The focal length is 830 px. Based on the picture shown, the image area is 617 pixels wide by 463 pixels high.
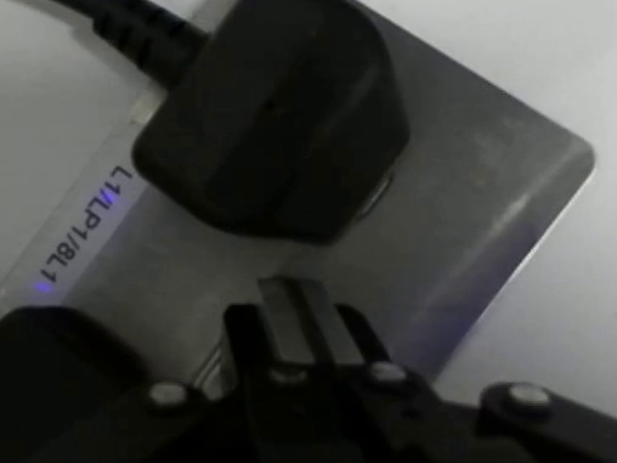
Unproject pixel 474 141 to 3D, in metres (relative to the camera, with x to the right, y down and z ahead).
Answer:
(0.032, -0.018, 0.181)

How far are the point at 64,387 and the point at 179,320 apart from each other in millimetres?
30

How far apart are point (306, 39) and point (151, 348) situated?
0.073m

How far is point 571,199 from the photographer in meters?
0.181

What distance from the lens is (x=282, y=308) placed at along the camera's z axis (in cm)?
15.3

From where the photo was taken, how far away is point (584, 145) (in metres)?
0.182

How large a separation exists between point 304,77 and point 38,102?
6.7cm

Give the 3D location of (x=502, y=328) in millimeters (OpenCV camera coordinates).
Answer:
(37, 20, 180)

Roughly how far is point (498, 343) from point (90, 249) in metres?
0.087

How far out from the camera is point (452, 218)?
0.588ft

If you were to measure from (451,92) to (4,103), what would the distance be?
9.9cm

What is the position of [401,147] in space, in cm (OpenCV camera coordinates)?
(1.7, -1.6, 16.7)

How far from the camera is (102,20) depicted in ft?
0.565

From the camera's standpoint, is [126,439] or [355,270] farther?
[355,270]

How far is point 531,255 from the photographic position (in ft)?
0.590

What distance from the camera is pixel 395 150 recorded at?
0.546 ft

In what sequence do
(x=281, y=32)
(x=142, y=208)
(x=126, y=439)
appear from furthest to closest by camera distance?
(x=142, y=208) > (x=281, y=32) > (x=126, y=439)

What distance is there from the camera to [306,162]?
15.8 cm

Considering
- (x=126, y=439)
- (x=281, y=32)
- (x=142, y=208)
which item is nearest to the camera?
(x=126, y=439)

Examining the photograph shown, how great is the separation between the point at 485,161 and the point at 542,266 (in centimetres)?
2.4

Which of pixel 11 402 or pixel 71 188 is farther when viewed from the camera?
pixel 71 188

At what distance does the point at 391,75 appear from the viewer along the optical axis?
0.161 m
